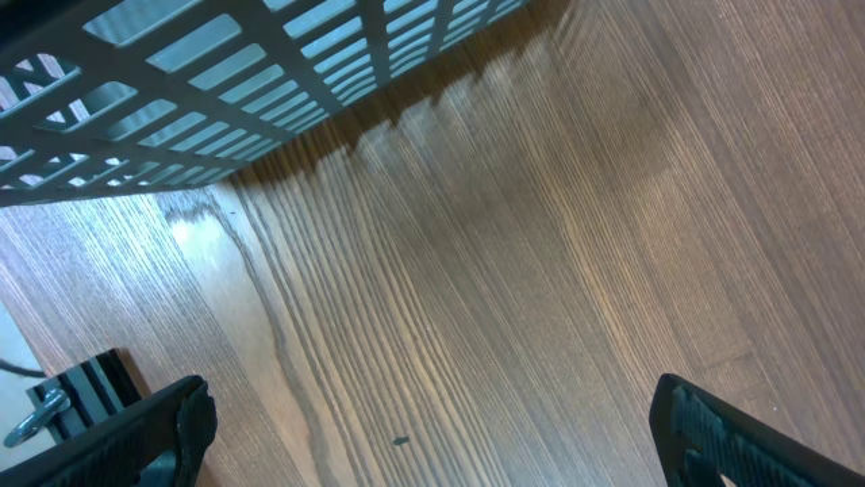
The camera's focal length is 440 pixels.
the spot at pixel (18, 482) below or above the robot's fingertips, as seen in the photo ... Below
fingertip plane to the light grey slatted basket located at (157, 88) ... 7.3 cm
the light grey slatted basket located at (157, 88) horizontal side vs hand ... Left
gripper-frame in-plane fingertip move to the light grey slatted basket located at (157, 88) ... Left: 8.6 cm, up: 5.6 cm
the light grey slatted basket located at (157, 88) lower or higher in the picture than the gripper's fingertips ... Higher
